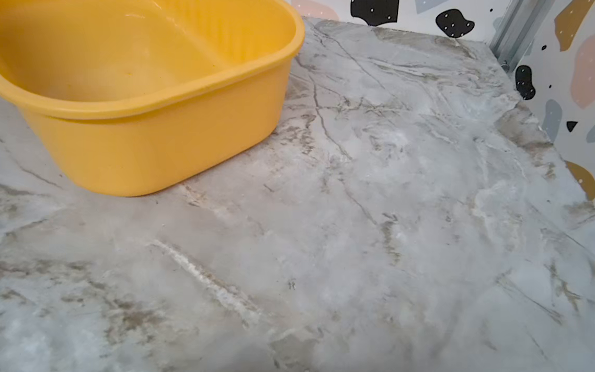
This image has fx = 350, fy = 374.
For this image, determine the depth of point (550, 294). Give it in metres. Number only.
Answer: 0.191
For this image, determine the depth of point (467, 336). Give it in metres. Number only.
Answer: 0.168
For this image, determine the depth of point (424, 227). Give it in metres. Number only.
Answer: 0.213
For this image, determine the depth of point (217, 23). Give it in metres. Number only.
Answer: 0.291
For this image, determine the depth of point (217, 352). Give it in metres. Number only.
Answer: 0.150
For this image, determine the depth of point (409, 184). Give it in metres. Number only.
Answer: 0.237
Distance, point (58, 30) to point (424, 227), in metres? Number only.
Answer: 0.319
